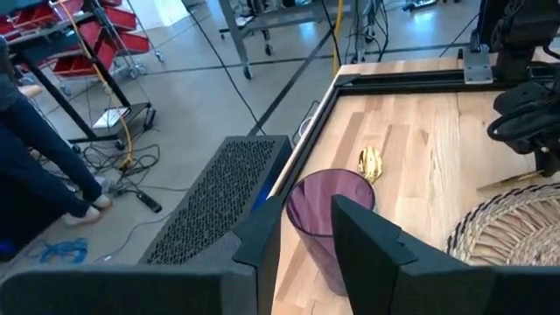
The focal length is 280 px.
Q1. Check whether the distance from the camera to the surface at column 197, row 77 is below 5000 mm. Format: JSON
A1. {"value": true}

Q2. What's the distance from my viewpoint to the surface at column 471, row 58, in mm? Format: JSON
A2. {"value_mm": 674}

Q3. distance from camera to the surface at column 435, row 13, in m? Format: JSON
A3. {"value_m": 2.993}

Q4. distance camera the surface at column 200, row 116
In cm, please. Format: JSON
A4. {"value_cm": 258.7}

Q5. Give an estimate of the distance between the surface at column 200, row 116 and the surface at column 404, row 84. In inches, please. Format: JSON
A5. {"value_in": 85.9}

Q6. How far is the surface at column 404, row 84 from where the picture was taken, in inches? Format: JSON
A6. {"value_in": 26.8}

